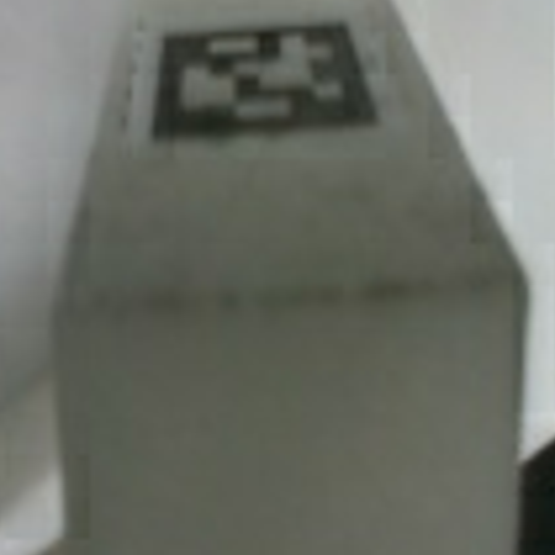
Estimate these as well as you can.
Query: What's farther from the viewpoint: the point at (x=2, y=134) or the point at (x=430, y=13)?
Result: The point at (x=2, y=134)
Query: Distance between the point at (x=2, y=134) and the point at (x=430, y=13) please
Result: 8 cm
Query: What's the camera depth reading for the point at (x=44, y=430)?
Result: 15 cm
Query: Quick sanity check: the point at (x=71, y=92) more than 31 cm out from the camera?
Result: No
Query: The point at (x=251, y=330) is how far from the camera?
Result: 6 cm
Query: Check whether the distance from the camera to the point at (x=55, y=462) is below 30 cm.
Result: Yes
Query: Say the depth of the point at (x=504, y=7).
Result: 13 cm
